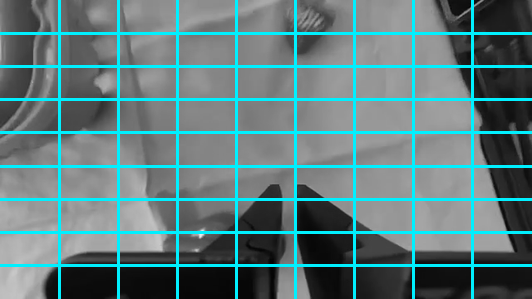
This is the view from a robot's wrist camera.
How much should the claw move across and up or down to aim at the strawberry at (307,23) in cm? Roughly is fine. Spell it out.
right: one centimetre, up: seven centimetres
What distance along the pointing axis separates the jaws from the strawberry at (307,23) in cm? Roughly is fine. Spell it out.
nine centimetres
